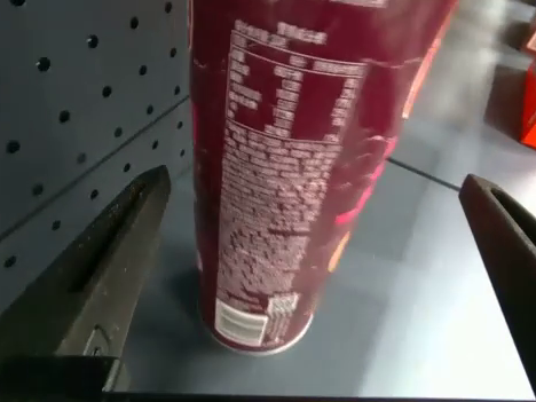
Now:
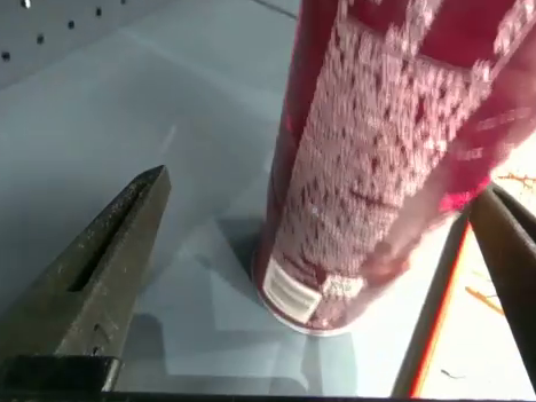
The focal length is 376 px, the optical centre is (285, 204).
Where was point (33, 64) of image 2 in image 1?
hidden
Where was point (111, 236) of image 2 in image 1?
on the gripper
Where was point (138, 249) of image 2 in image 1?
on the gripper
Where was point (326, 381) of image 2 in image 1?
out of view
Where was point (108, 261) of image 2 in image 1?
on the gripper
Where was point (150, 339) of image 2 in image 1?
out of view
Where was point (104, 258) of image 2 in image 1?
on the gripper
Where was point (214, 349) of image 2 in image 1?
out of view
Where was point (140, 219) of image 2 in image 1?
on the gripper
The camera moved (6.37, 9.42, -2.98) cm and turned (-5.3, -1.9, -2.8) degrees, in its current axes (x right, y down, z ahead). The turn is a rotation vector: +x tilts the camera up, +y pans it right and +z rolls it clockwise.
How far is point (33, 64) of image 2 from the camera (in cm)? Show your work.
Same point in image 1: hidden, so can't triangulate
Depth by eye ≈ 24.9 cm
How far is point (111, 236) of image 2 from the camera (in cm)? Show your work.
Same point in image 1: it moves with the camera, so can't triangulate
Depth by eye ≈ 9.5 cm
